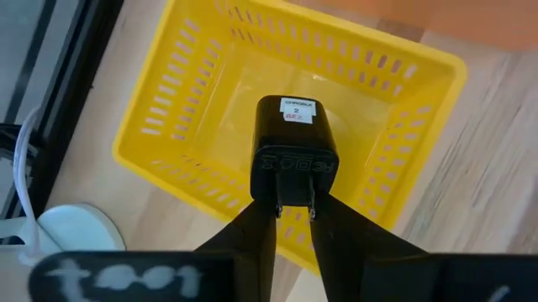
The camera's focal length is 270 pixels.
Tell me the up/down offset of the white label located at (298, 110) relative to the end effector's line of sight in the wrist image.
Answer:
up by 3.4 cm
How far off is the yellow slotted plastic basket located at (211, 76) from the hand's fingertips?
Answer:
12.1 cm
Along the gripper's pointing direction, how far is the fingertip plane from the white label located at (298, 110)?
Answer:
1.3 cm
